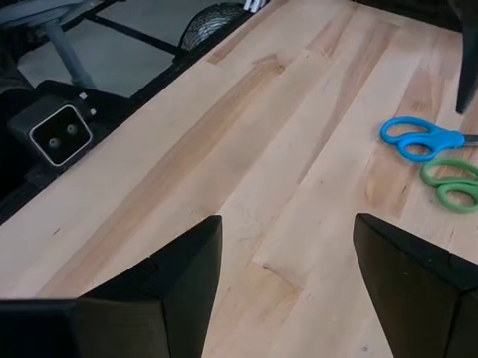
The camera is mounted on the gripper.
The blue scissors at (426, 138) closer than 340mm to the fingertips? yes
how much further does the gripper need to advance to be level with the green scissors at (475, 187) Looks like 0.164m.
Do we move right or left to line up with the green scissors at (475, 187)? That's right.
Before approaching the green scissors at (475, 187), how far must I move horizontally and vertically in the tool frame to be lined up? You'd move 0.171m to the right and 0.052m down.
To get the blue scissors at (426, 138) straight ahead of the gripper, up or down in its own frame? It's down.
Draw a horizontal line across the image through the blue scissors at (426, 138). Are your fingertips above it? No.
